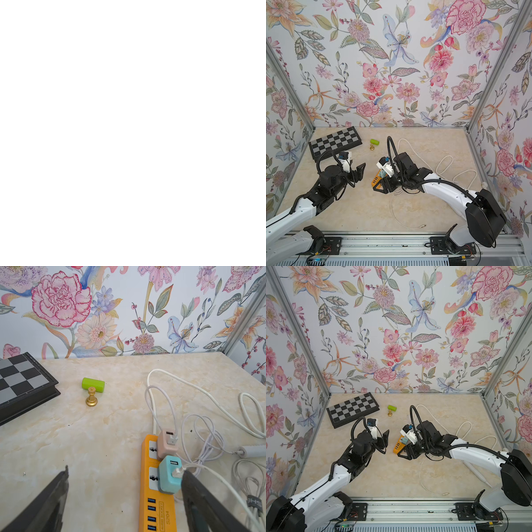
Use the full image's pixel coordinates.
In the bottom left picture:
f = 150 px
Tell me the sideways distance I'd have to cover to line up with the USB charger at (167,448). -> 7.0 centimeters to the right
Would the USB charger at (167,448) remain out ahead of the end effector after it moves 20 centimeters forward? True or false? -> false
